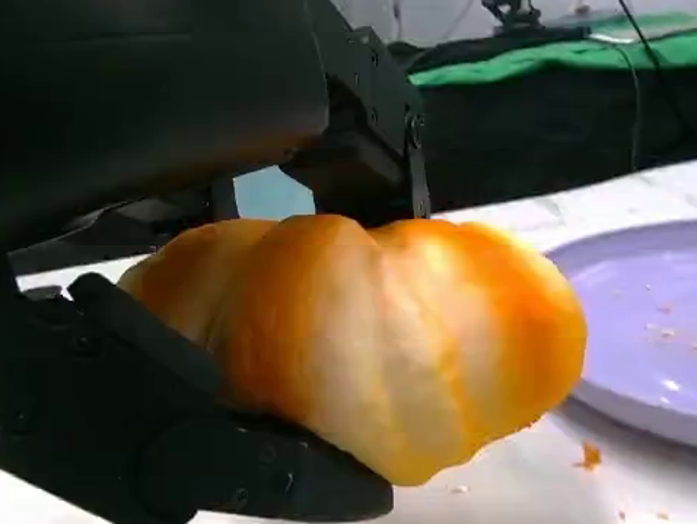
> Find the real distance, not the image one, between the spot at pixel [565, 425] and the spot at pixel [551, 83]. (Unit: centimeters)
69.3
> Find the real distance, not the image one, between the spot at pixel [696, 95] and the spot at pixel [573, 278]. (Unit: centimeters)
66.0
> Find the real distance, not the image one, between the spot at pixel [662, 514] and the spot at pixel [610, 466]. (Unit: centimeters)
2.5
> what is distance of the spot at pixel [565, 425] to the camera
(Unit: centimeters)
21.9
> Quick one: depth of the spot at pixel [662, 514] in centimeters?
17.0
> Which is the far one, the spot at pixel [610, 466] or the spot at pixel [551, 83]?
spot at pixel [551, 83]
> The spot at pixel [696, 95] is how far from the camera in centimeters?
81.3
